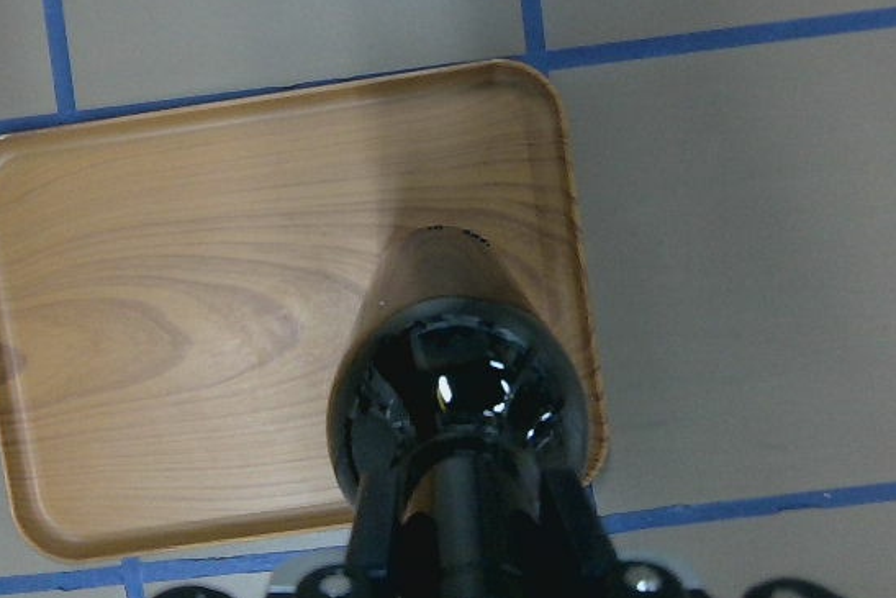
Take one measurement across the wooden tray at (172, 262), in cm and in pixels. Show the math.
Actual span ≈ 22.4 cm
Edge pixels: (251, 101), (316, 527)
Apparent span = √((316 − 251)² + (527 − 101)²) = 431 px
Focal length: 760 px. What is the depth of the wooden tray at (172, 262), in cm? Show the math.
Distance from the camera = focal length × actual span / apparent span = 760 × 22.4 / 431 = 39.5 cm
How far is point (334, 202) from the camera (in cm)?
38.8
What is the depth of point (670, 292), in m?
0.39
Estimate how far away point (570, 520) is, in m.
0.14
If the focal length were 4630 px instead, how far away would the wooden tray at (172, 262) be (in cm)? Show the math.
Distance from the camera = focal length × actual span / apparent span = 4630 × 22.4 / 431 = 240.6 cm
